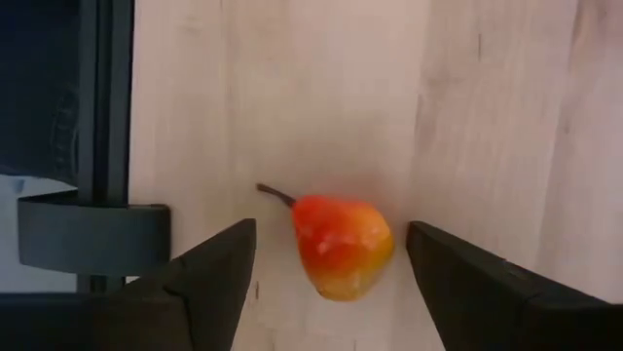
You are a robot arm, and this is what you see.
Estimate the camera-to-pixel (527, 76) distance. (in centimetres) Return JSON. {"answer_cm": 10.1}
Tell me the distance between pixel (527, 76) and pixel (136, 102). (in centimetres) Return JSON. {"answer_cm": 13.3}
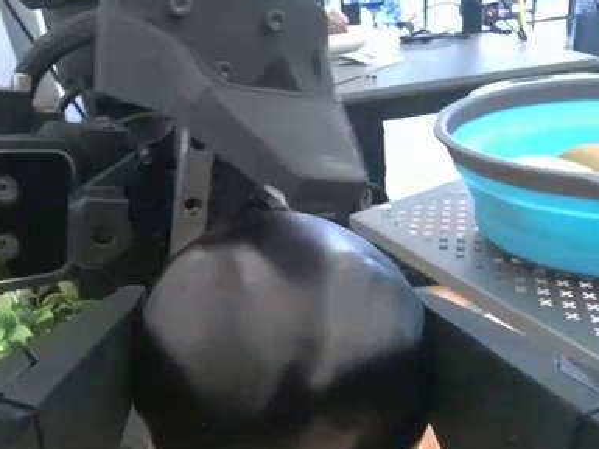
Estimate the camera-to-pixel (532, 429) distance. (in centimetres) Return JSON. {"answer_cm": 7.2}
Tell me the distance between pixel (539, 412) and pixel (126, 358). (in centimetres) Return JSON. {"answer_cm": 6.4}
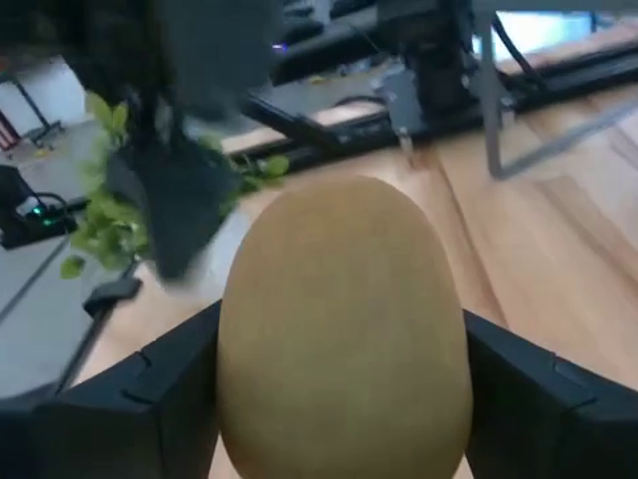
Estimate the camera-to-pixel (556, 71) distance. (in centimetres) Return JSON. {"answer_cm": 48.1}
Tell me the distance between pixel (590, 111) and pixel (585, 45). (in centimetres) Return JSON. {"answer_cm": 14.3}
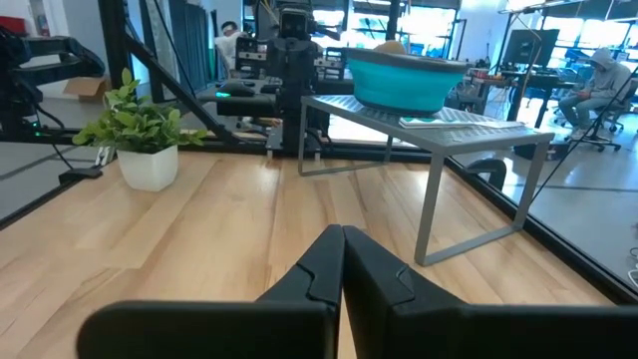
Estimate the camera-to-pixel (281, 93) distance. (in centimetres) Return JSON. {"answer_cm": 68.6}
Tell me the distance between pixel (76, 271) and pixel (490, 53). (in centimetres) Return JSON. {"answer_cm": 490.7}
